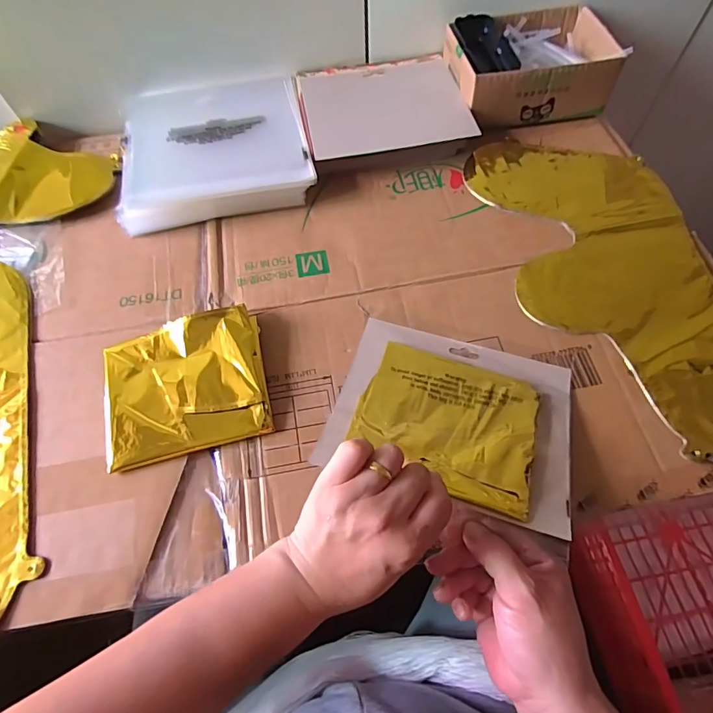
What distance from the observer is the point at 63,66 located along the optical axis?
0.583 metres

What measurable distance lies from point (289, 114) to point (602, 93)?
0.395 m

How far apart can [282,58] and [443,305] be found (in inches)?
19.48

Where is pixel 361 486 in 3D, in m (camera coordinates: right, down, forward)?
(0.003, 0.079, 0.270)

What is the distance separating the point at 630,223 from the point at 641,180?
0.261 feet

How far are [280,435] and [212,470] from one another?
0.214ft

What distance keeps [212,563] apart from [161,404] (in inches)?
5.63

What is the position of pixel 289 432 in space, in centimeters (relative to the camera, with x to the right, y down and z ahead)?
(-6.0, 6.8, 39.7)

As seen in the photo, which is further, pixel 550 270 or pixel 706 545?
pixel 706 545

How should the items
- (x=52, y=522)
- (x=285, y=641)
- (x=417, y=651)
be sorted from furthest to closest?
1. (x=417, y=651)
2. (x=52, y=522)
3. (x=285, y=641)

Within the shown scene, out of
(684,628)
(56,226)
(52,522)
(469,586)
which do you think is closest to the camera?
(469,586)

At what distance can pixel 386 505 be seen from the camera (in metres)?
0.266

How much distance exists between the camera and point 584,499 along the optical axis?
1.183ft

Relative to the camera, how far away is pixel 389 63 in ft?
2.006

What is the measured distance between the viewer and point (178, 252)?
1.662 feet

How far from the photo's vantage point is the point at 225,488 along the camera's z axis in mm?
377

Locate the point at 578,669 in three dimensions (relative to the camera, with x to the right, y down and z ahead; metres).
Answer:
(0.129, 0.182, 0.259)

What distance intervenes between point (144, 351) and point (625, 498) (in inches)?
17.29

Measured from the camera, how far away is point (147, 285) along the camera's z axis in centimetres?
48.4

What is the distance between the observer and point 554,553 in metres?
0.302

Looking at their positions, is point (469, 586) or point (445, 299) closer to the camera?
point (469, 586)

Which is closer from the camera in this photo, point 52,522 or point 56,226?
point 52,522

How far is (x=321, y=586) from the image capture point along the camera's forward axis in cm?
27.1
